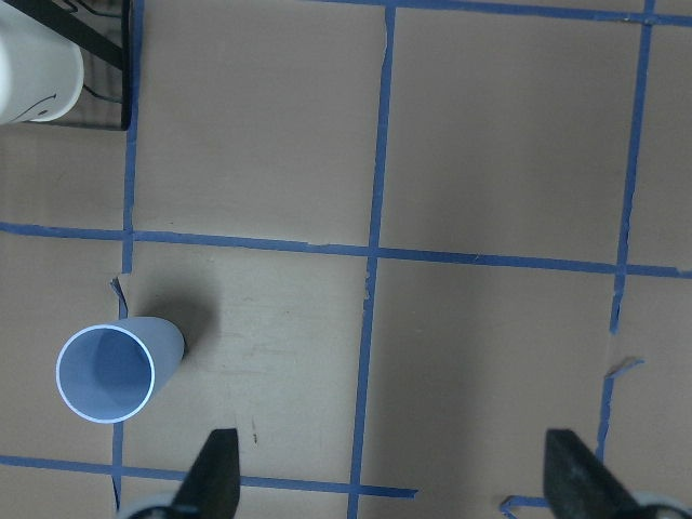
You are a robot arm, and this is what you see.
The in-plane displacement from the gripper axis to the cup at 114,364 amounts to 233 mm left and 73 mm down.
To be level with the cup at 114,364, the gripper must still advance 298 mm.
